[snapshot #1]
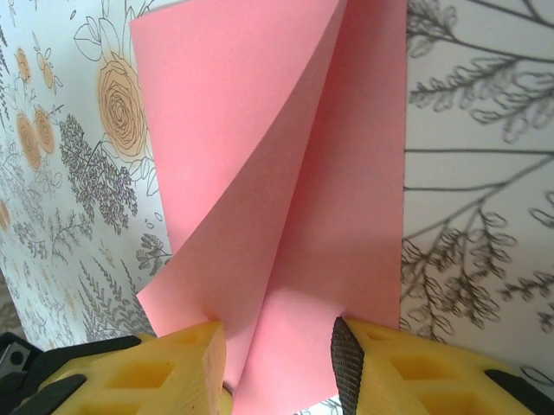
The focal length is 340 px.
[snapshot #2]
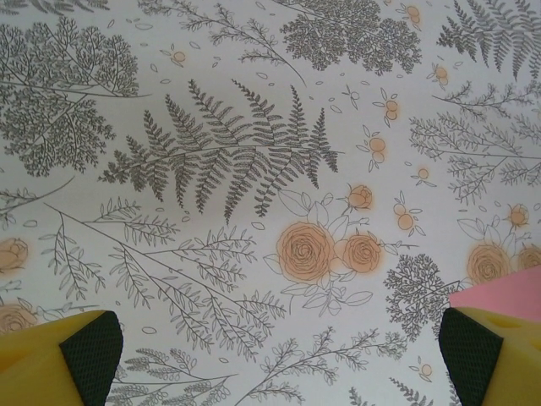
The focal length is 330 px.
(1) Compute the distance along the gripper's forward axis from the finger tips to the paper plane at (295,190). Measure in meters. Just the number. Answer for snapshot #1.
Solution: 0.013
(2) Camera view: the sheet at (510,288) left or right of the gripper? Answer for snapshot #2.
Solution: right
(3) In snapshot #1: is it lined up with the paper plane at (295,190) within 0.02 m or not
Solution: No.
